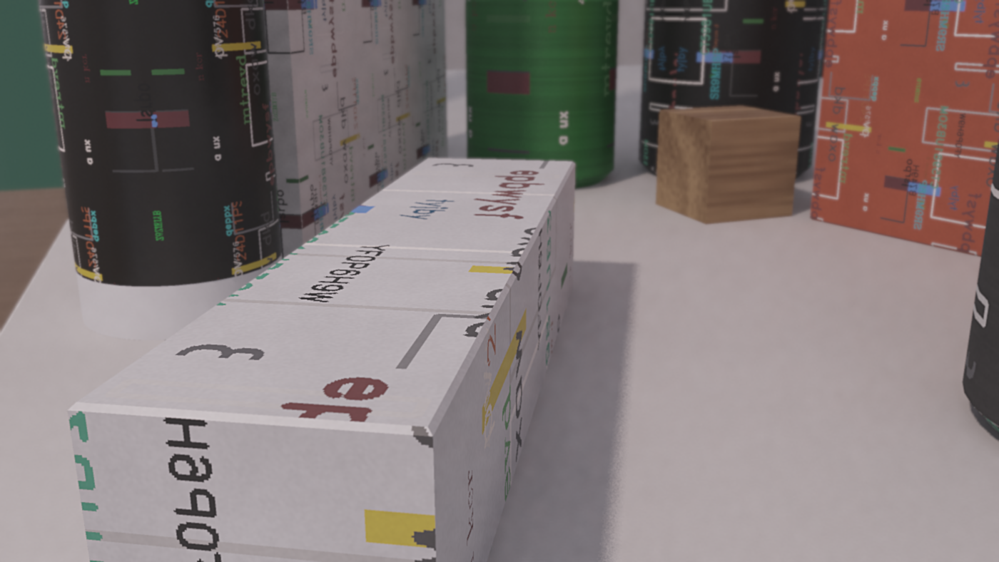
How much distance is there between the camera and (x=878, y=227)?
361mm

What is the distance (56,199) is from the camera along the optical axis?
13.561 feet

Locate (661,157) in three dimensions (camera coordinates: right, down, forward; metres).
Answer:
(0.070, -0.053, 0.407)

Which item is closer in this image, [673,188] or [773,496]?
[773,496]

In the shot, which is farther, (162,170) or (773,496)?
(162,170)

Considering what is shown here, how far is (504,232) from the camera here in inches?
7.90

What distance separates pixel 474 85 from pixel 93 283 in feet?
0.76

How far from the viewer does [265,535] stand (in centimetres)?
11.7

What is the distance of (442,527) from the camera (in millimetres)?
117

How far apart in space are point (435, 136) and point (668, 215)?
0.15 meters

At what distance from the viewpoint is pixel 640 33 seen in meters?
3.88

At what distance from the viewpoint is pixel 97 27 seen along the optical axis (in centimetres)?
23.1

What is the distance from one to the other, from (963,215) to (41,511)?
0.30 metres

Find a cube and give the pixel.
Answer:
[727,163]

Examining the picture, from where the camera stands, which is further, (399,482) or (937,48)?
(937,48)

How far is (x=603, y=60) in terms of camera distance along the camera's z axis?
434 mm

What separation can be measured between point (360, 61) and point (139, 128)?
14.7 cm

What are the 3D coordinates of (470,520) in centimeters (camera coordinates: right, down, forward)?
(-0.4, 3.5, 13.6)
